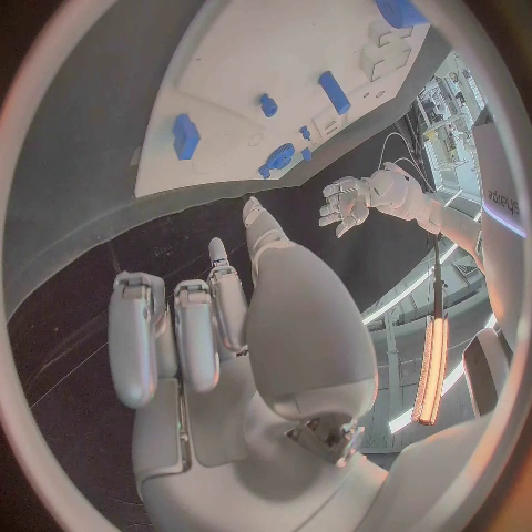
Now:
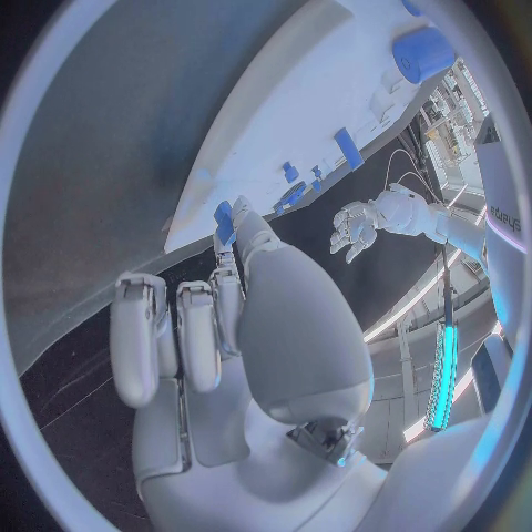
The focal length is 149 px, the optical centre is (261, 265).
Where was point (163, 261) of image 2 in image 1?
[136, 210]
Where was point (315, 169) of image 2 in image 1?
[303, 129]
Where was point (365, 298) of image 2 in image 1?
[353, 286]
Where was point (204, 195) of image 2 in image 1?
[174, 123]
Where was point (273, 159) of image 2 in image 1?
[248, 85]
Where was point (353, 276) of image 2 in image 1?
[342, 262]
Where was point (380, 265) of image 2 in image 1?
[370, 254]
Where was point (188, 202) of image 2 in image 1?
[157, 128]
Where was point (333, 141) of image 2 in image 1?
[318, 87]
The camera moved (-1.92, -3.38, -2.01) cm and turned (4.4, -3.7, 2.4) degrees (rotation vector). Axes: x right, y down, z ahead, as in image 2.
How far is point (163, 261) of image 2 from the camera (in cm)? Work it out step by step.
In image 1: (136, 210)
Lens distortion: too large to triangulate
Depth ~ 19.0 cm
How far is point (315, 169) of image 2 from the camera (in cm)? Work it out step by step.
In image 1: (303, 129)
Lens distortion: too large to triangulate
Depth ~ 23.9 cm
